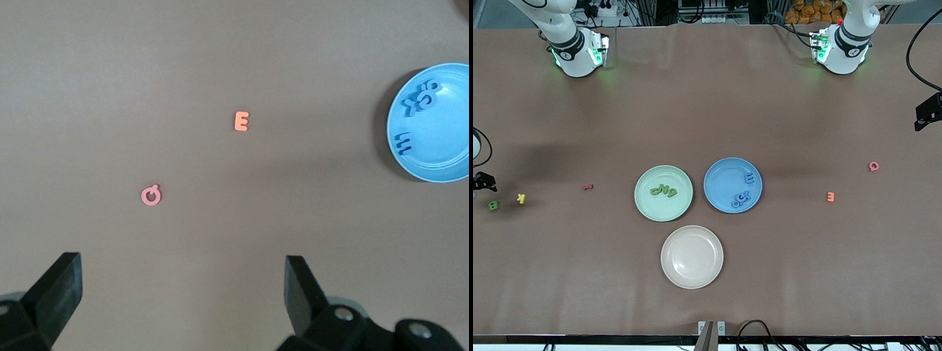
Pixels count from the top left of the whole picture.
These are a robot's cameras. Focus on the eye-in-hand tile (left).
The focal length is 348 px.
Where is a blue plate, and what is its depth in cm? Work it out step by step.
Pixel: (454, 146)
Endpoints: (437, 65), (437, 182)
Size in pixels = 182 - 65 = 117 px
Actual size ≈ 19.5 cm
Depth = focal length * actual size / size in pixels = 348 * 19.5 / 117 = 58.0 cm
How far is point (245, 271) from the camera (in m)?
0.627
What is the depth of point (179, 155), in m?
0.596
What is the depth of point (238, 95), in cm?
58.2
